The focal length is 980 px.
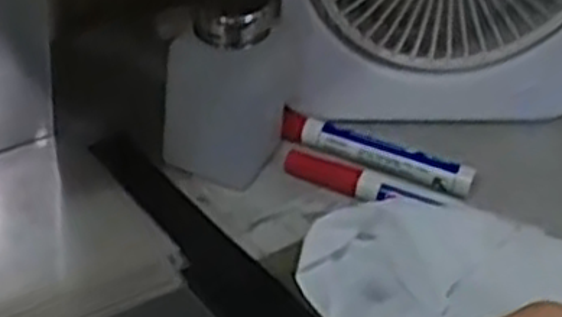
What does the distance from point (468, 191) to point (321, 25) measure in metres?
0.12

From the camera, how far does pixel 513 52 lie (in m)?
0.58

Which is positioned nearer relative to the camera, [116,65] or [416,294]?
[416,294]

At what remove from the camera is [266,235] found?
508 mm

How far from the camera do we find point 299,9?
0.55 m

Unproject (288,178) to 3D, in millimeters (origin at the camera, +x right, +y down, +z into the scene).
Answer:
(4, 11, 544)

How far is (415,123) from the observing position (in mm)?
611

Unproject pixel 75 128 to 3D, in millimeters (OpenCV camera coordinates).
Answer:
(-120, -18, 568)

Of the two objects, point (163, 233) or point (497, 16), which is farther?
point (497, 16)

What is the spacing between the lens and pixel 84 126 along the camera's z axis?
22.44 inches

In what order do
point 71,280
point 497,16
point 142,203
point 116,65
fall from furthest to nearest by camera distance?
point 116,65 > point 497,16 > point 142,203 > point 71,280

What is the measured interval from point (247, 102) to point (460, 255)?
5.33 inches

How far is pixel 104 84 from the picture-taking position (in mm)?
607

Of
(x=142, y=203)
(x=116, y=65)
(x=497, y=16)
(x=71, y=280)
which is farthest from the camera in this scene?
(x=116, y=65)

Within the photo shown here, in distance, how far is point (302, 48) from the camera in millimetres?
564

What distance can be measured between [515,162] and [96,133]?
10.05 inches

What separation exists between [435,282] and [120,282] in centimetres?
15.0

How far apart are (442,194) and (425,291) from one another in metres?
0.08

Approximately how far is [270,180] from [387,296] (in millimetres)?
103

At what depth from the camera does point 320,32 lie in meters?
0.56

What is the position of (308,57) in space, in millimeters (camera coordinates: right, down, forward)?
(16, -59, 570)

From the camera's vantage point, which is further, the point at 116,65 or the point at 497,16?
the point at 116,65

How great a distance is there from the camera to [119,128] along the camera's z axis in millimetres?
570
